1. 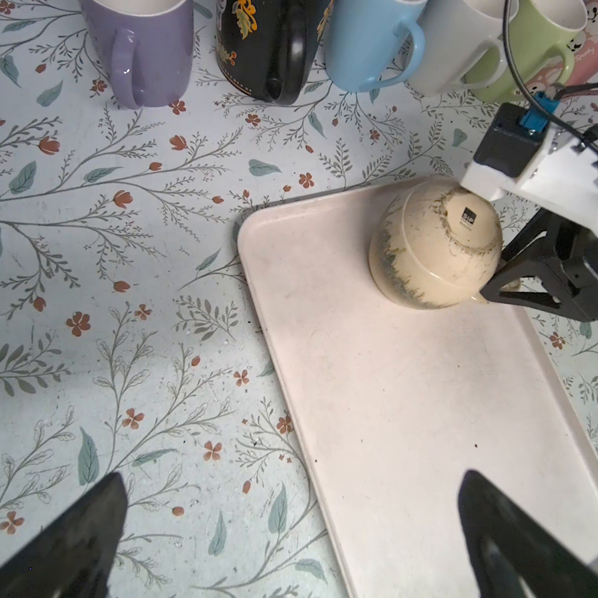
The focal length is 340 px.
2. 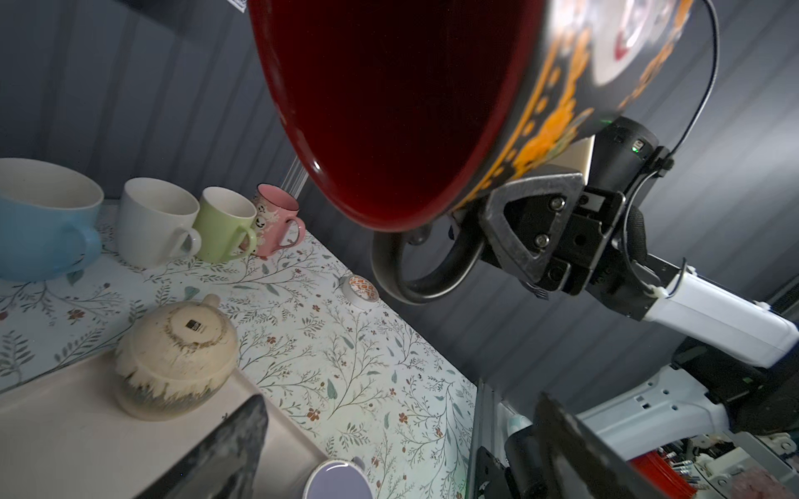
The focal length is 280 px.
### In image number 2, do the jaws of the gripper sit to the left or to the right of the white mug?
Right.

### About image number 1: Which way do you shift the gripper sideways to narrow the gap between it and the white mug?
Right.

